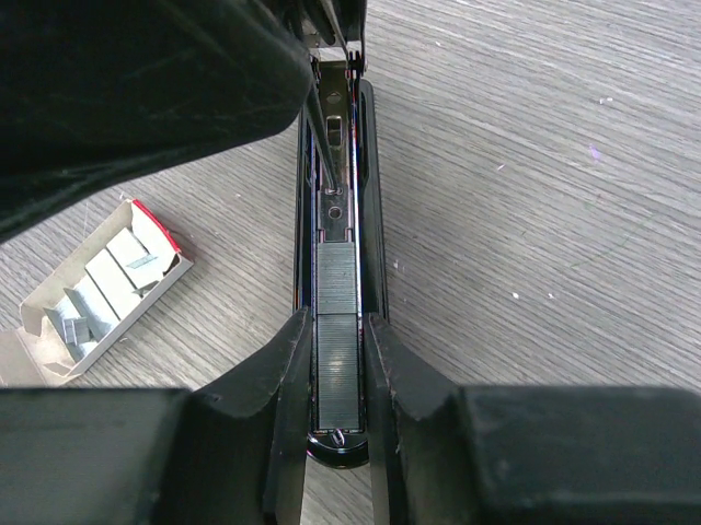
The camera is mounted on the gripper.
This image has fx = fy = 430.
Q1. Find the difference in distance from the camera, the surface at (463, 142) versus the surface at (334, 277).
Options: 0.133 m | 0.056 m | 0.036 m | 0.086 m
A1. 0.036 m

Q2. how far is the surface at (463, 142) from the surface at (606, 135) in real life
Options: 0.033 m | 0.084 m | 0.053 m | 0.021 m
A2. 0.053 m

Q3. Which of these two is further from the camera: the surface at (684, 242), the surface at (250, 485)?
Options: the surface at (684, 242) | the surface at (250, 485)
A3. the surface at (684, 242)

Q4. From the viewpoint of this shot, is the surface at (276, 48) under 0.14 m away?
Options: No | Yes
A4. Yes

Q5. Could you work out the distance between the surface at (334, 277) and the surface at (331, 108)?
Options: 0.014 m | 0.028 m | 0.007 m | 0.058 m
A5. 0.058 m

Q6. What's the range from the camera to the surface at (606, 135)?
Options: 0.578 m | 1.091 m | 0.306 m | 0.162 m
A6. 0.162 m

Q7. At what distance from the camera does the surface at (331, 108) appear?
Options: 0.248 m | 0.712 m | 0.420 m | 0.147 m
A7. 0.147 m

Q8. How far apart are the surface at (684, 242) and the surface at (276, 48) in real space, point to point?
Options: 0.273 m | 0.869 m | 0.487 m | 0.153 m
A8. 0.153 m

